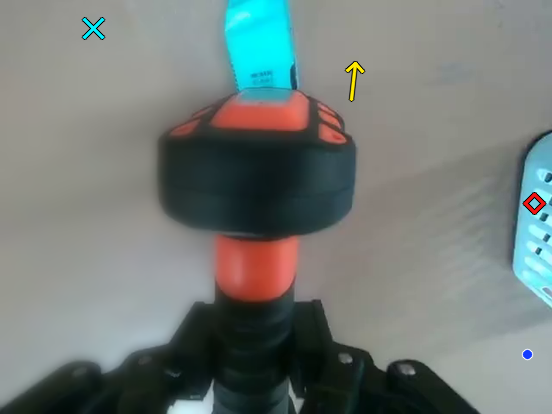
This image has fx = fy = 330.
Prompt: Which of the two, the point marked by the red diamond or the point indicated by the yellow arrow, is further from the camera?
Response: the point marked by the red diamond

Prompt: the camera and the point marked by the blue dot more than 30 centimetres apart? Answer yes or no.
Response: yes

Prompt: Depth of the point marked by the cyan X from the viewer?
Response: roughly 19.8 centimetres

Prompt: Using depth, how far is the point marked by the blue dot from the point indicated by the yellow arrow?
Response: roughly 46.4 centimetres

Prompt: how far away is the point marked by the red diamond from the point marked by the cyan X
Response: roughly 37.2 centimetres

